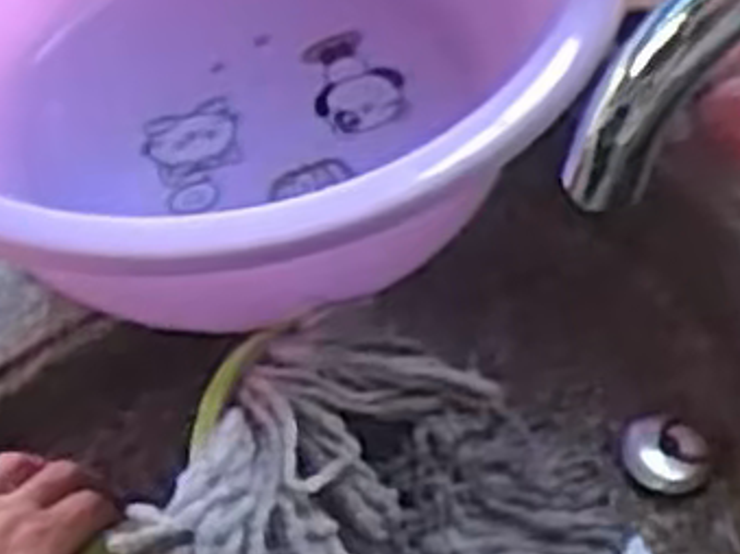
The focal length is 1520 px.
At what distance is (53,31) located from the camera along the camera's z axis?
83.6 cm

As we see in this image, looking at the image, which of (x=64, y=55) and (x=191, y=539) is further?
(x=64, y=55)

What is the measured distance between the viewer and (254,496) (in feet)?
1.997

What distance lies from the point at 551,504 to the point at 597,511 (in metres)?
0.025

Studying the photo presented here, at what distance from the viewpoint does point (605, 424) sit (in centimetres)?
80.6

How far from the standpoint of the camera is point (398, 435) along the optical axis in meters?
0.700

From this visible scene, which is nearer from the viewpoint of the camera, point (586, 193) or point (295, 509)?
point (586, 193)

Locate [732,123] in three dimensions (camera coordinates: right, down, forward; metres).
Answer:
(0.173, -0.074, 0.723)

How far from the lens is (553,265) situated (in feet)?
2.902

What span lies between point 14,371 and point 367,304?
17.7 cm

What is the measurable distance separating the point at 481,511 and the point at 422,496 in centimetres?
5.6

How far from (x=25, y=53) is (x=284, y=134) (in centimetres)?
15.7

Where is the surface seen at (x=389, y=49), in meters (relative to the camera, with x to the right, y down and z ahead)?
(0.011, -0.128, 0.842)

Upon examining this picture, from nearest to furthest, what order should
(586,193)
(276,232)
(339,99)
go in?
(586,193)
(276,232)
(339,99)

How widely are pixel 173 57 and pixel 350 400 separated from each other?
272 millimetres

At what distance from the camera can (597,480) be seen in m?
0.780

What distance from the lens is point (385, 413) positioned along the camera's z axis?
69.1 centimetres

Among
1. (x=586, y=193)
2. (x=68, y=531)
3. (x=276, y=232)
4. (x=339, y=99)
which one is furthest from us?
(x=339, y=99)

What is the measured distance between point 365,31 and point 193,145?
120 mm

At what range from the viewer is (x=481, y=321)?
86.3 centimetres

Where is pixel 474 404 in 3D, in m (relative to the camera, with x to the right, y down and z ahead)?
(0.049, 0.059, 0.719)

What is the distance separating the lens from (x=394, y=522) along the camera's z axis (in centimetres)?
69.2
